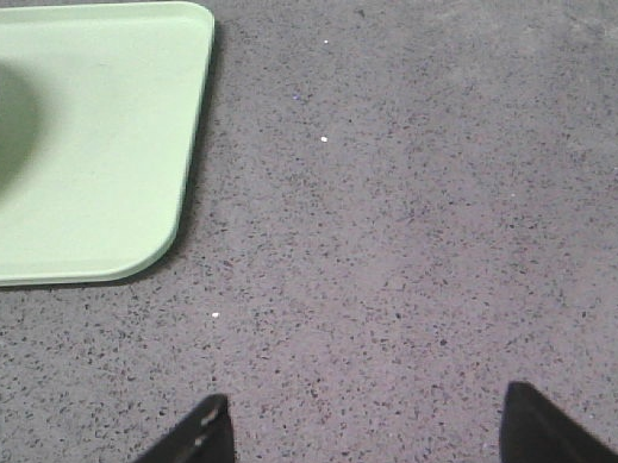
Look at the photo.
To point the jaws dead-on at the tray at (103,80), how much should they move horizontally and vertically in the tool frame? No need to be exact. Left 19 cm, up 5 cm
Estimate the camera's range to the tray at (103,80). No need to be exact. 42 cm
